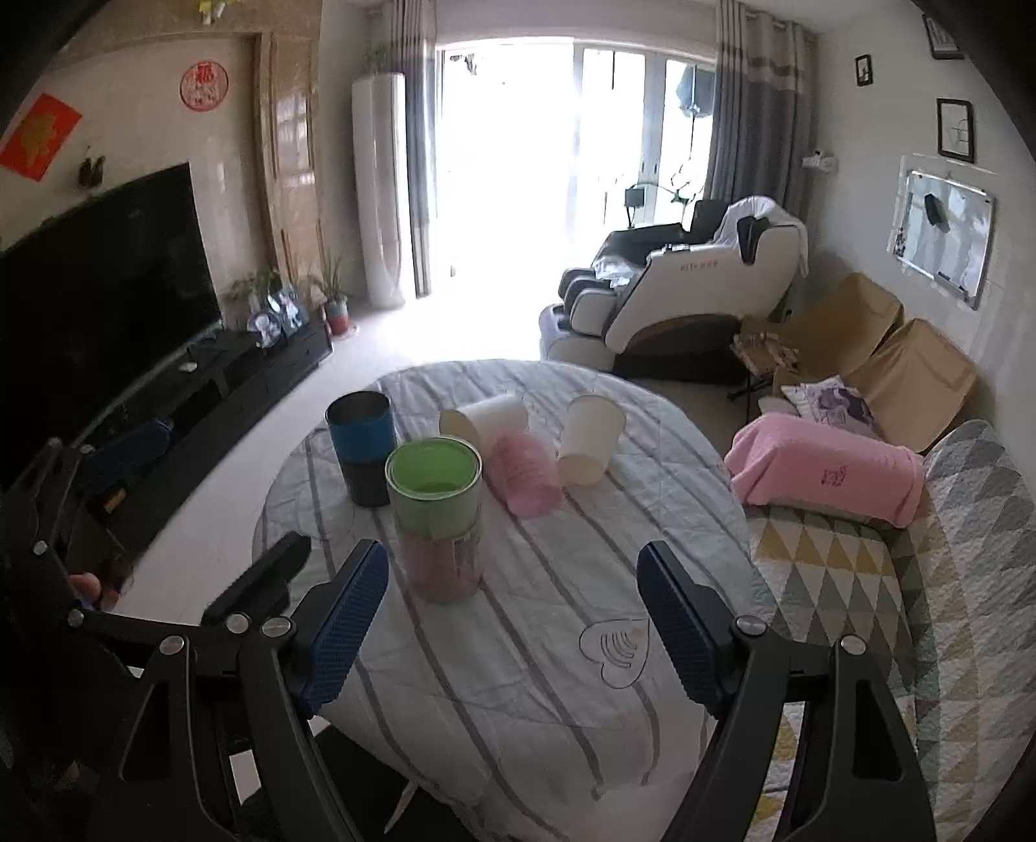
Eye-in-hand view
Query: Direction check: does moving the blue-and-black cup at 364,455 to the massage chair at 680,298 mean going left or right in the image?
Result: right
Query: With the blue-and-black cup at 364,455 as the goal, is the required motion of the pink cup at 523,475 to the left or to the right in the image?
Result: left
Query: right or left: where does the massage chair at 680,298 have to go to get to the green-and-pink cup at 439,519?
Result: left
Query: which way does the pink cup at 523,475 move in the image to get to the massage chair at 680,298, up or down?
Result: up
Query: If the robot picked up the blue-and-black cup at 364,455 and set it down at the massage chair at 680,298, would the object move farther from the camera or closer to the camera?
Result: farther
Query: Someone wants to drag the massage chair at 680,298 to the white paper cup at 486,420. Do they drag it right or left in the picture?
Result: left
